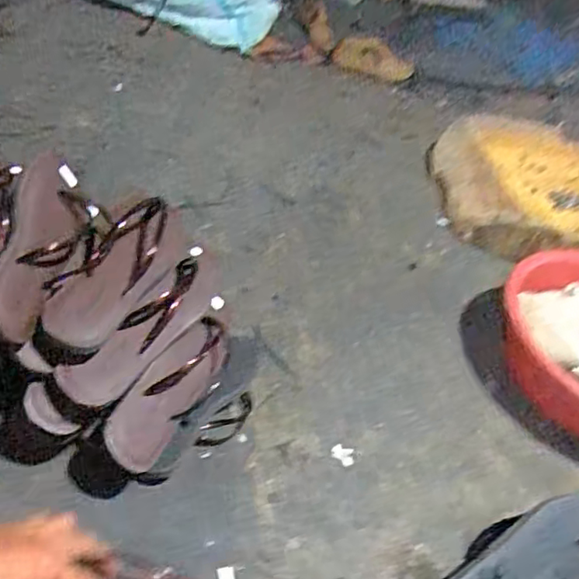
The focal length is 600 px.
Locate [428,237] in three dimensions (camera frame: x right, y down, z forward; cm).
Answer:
(24.5, -9.0, 116.0)

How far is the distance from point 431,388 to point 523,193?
0.51 metres

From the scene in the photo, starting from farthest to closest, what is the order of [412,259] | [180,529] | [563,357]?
[412,259] → [563,357] → [180,529]

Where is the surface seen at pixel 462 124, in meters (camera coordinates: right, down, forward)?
(0.357, -0.347, 1.388)

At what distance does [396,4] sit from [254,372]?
171.3 cm

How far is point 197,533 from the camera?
0.61 meters

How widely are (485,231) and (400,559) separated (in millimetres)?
663

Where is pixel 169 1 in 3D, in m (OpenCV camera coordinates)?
(-0.291, -0.677, 1.438)

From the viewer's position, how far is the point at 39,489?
23.37 inches

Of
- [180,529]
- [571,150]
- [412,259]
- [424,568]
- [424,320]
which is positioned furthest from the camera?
[571,150]

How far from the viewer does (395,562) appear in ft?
2.21

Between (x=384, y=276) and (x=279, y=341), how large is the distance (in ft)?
0.93

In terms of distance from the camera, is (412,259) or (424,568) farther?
(412,259)

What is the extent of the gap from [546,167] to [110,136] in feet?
2.92

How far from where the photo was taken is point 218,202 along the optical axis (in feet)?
3.49

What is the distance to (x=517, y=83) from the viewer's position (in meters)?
1.85

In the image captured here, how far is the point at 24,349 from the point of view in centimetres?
53.6

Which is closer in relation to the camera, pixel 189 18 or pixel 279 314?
pixel 279 314

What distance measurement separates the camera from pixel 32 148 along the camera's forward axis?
3.636 feet

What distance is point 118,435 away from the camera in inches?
22.69

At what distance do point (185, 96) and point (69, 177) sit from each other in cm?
76.4

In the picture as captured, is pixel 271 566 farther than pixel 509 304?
No

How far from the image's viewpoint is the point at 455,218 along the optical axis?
117.9cm
